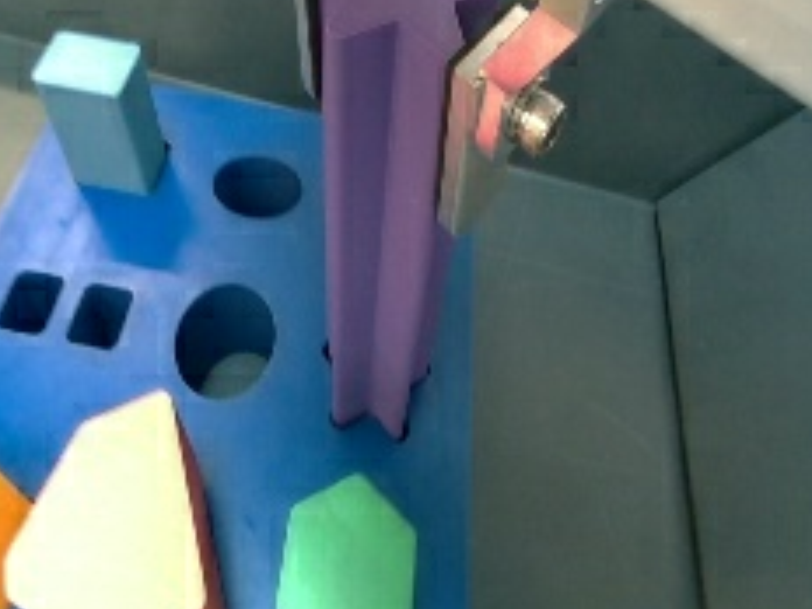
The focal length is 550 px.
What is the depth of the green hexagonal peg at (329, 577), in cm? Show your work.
Real size ≈ 3.7 cm
Edge pixels: (281, 577), (414, 577)
Apparent size = 414 - 281 = 133 px
Distance = focal length × real size / apparent size = 550 × 3.7 / 133 = 15.3 cm
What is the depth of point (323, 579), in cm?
15.0
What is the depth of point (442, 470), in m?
0.218
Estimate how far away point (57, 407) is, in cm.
22.0
